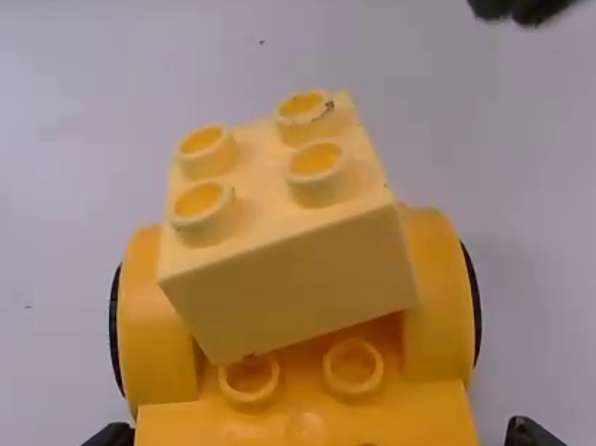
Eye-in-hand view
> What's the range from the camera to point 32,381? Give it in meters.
0.116 m
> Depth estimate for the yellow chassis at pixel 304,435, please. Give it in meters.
0.083 m
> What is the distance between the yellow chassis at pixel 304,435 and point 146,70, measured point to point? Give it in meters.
0.143 m
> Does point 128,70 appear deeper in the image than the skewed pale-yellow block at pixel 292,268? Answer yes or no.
Yes
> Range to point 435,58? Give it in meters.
0.184 m
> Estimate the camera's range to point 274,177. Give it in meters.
0.082 m
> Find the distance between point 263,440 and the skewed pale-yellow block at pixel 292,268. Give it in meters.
0.028 m
